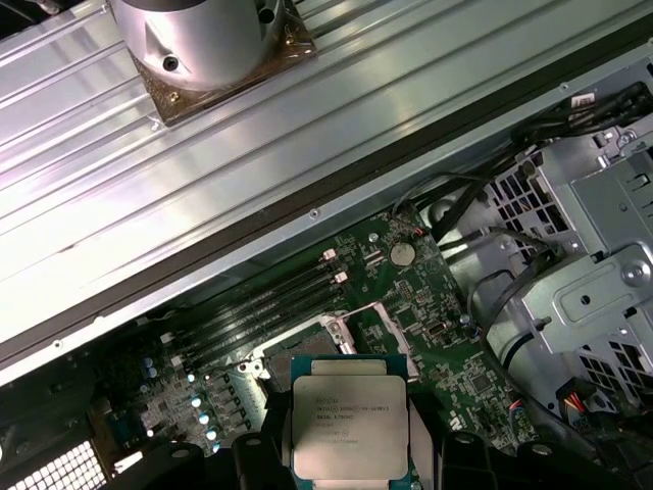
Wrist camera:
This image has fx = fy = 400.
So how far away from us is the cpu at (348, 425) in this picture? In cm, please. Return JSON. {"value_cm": 14.6}
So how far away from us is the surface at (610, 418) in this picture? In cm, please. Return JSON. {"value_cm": 24.8}
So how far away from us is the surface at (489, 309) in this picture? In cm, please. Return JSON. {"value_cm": 34.4}
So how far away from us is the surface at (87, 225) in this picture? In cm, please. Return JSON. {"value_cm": 36.9}
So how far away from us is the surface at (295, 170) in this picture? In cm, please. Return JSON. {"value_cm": 36.6}
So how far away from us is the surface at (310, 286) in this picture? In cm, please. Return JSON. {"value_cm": 33.7}
